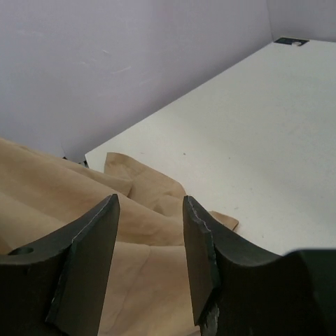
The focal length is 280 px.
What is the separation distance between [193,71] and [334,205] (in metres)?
0.58

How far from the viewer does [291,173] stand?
449mm

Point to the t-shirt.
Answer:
[23,203]

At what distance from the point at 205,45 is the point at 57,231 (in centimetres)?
82.0

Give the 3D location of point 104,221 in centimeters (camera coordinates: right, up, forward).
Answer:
(-2.7, -2.2, 11.3)

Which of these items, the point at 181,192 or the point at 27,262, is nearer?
the point at 27,262

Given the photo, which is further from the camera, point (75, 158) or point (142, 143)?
point (75, 158)

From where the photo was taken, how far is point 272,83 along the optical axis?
2.203 feet

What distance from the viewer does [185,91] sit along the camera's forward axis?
0.85m

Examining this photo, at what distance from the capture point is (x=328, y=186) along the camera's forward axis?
40.4 centimetres

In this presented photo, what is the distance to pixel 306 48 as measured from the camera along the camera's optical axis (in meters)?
0.74

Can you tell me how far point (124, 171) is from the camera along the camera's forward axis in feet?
2.04

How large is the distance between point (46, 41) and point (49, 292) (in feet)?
2.36

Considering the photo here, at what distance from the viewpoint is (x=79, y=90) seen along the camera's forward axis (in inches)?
28.46

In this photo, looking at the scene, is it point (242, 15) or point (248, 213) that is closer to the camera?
point (248, 213)

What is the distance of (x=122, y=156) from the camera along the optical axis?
0.67 meters

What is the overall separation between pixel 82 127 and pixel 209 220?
0.73 metres

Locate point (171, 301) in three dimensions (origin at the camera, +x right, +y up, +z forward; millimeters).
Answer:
(4, -168, 341)
